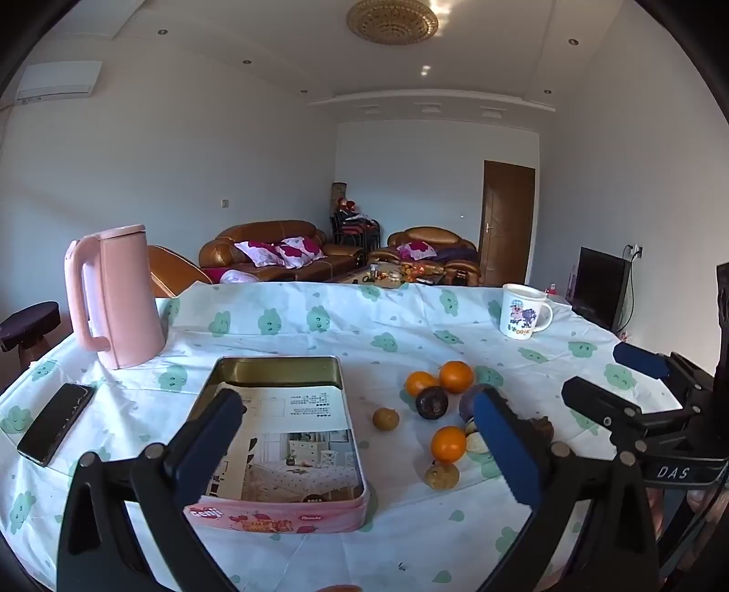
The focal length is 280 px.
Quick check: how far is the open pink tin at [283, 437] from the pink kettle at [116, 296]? approximately 33 centimetres
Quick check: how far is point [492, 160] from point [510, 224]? approximately 110 centimetres
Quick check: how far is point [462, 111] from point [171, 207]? approximately 413 centimetres
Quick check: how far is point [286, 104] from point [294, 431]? approximately 426 centimetres
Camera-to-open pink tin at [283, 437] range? approximately 25 centimetres
